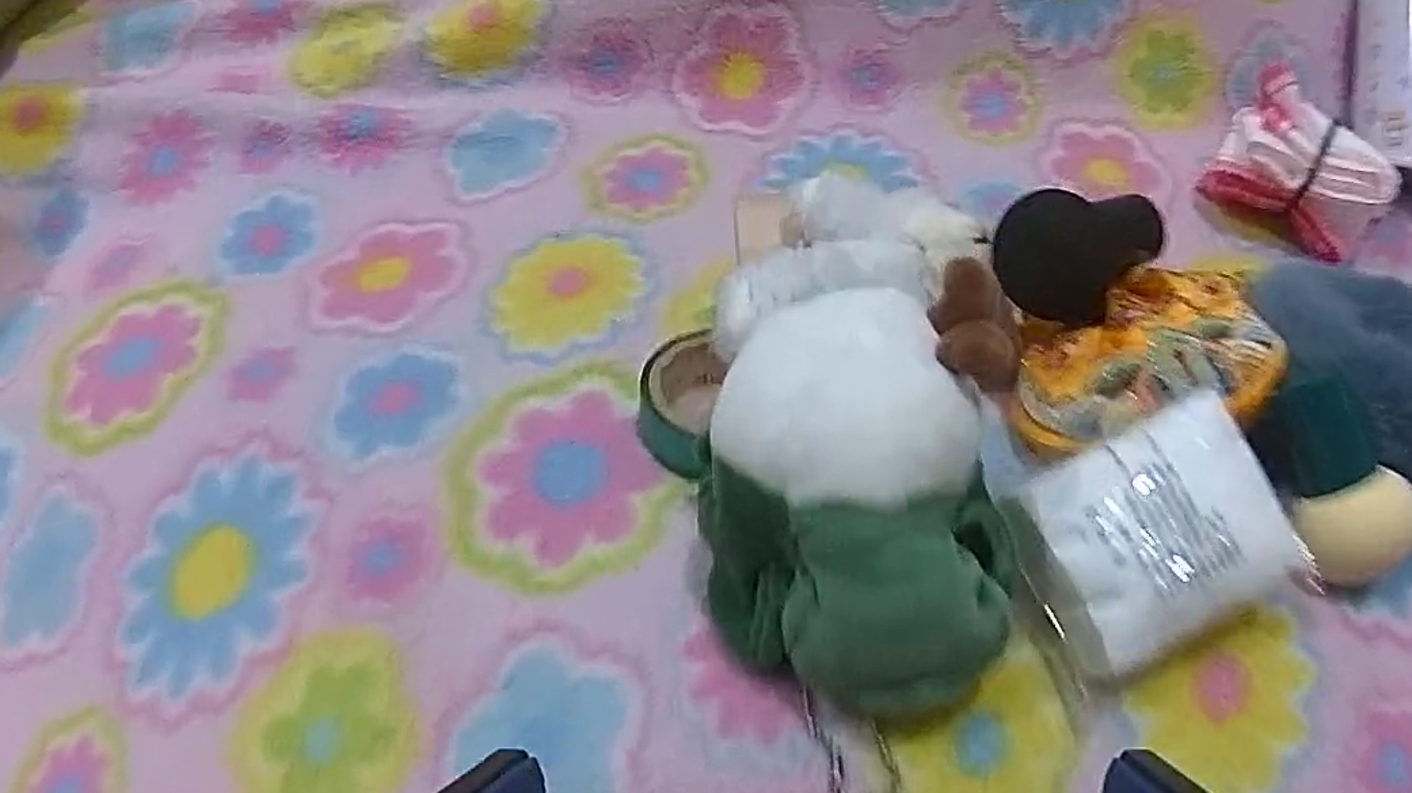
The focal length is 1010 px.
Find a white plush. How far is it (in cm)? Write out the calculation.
Position in the image: (838, 401)
Edges: (718, 398), (971, 398)
Apparent size = 971 - 718 = 253 px
Real size ≈ 5.1 cm
Depth = focal length · real size / apparent size = 1010 · 5.1 / 253 = 20.4 cm
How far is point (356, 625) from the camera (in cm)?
23.9
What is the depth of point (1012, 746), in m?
0.231
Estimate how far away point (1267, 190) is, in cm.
36.8
